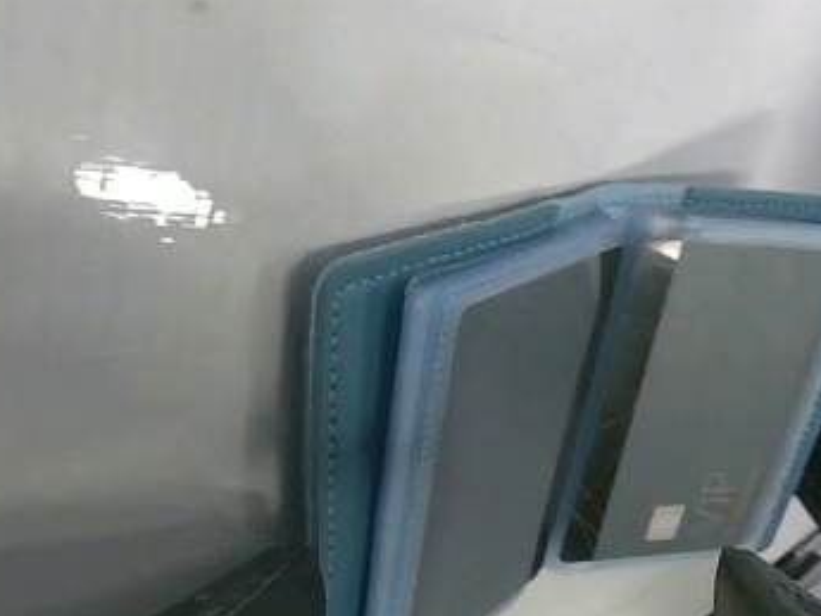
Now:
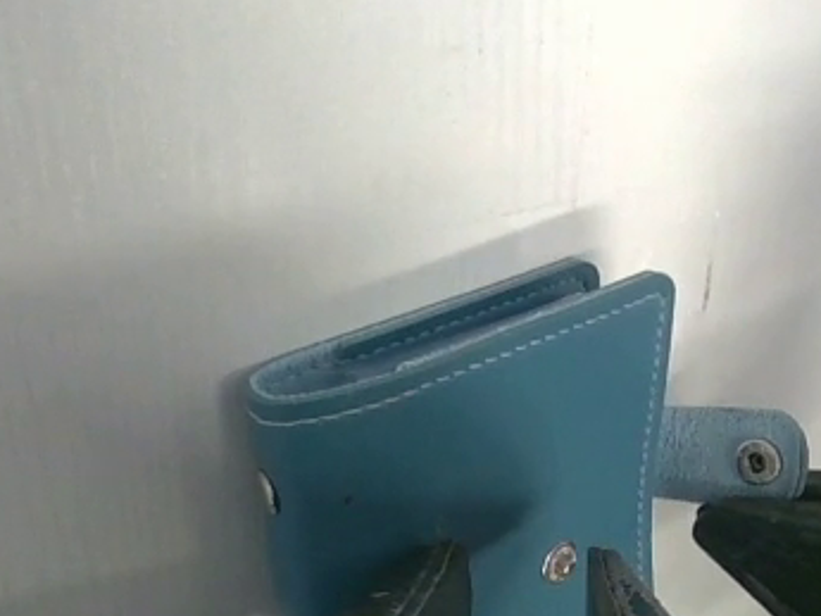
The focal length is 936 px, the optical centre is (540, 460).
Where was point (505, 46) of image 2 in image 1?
[768, 12]
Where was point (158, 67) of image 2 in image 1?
out of view
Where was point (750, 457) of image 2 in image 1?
moved
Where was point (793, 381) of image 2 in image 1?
hidden
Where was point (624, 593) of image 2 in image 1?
on the gripper
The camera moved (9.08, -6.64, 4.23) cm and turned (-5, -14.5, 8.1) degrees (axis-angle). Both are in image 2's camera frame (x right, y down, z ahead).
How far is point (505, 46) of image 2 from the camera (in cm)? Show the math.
Same point in image 1: (768, 12)
Lens distortion: small
With the camera's turn undone = (768, 12) rotated by (5, 14.5, -8.1) degrees = (976, -193)
Shift in x = 976 - 505 = 471 px
Pixels from centre = 976 - 540 = 436 px
Depth = (focal length * move right - pixels from centre * move ahead) / shift = (936 * 9.08 - 436 * 4.23) / 471 = (8498.88 - 1844.28) / 471 = 6654.6 / 471 = 14.1 cm
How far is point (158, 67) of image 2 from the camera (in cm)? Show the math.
Same point in image 1: out of view, so can't triangulate
Estimated depth: about 10.4 cm
